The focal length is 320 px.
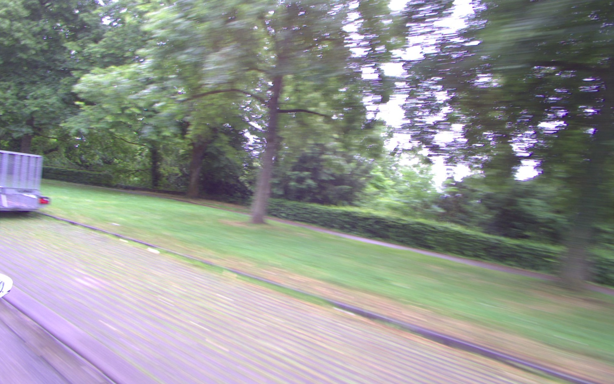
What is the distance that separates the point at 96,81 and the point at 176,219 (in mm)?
4089

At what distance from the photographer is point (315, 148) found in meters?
17.7

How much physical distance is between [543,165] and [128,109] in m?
17.2

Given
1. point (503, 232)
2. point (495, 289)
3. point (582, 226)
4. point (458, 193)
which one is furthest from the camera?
point (458, 193)

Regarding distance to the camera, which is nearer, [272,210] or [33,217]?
[33,217]

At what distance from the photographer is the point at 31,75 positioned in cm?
1633

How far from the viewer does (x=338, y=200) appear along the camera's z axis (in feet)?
63.5

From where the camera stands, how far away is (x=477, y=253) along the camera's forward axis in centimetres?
1406

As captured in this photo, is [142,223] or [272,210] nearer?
[142,223]

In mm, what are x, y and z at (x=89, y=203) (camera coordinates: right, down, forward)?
(-8239, 97, 11867)

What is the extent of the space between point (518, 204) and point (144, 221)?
14129 mm

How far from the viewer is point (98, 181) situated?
25420mm

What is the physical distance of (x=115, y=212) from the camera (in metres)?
9.97

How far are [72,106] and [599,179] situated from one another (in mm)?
22338

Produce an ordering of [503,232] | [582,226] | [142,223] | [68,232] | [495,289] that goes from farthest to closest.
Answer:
[503,232] > [142,223] > [68,232] > [582,226] > [495,289]

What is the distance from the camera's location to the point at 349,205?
18682mm

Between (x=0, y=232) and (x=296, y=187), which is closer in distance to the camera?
(x=0, y=232)

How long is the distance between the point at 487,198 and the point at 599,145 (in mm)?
9826

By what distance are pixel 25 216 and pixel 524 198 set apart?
1805 cm

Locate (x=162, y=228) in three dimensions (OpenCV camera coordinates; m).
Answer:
(-3.72, 0.70, 8.07)

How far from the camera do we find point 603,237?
12636 mm

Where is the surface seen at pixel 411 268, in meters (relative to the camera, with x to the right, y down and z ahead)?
(2.24, 1.41, 6.86)

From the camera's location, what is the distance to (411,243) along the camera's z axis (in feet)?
49.1
